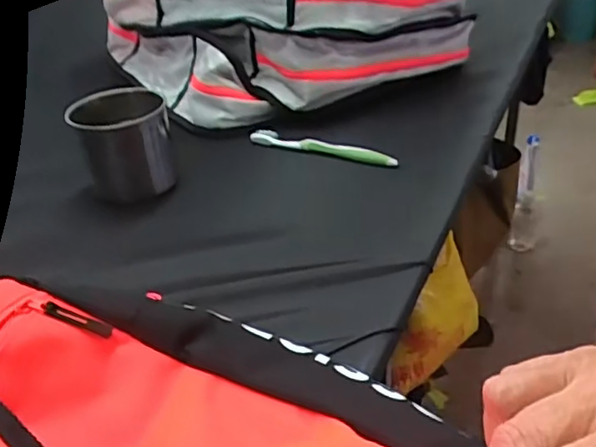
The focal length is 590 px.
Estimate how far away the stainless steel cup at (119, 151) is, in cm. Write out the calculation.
Opposite edges: (109, 88), (136, 201)
Physical size ≈ 12.7 cm
Size in the image = √((136 − 109)² + (201 − 88)²) = 116 px
Depth = focal length × physical size / size in the image = 590 × 12.7 / 116 = 64.6 cm
